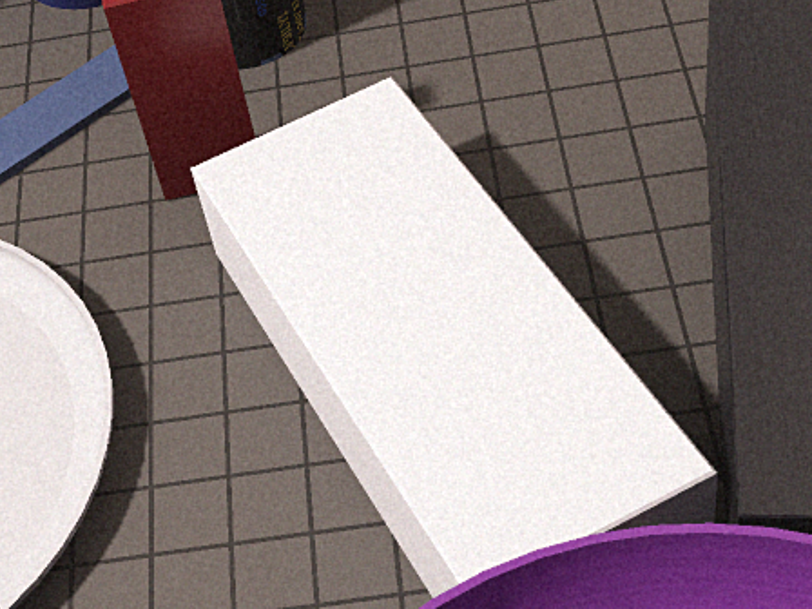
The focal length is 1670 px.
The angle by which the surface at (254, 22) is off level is 89°.
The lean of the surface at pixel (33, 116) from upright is 90°.
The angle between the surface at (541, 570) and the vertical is 5°.
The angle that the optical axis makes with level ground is 50°.
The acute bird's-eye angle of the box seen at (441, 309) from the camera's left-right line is 62°.
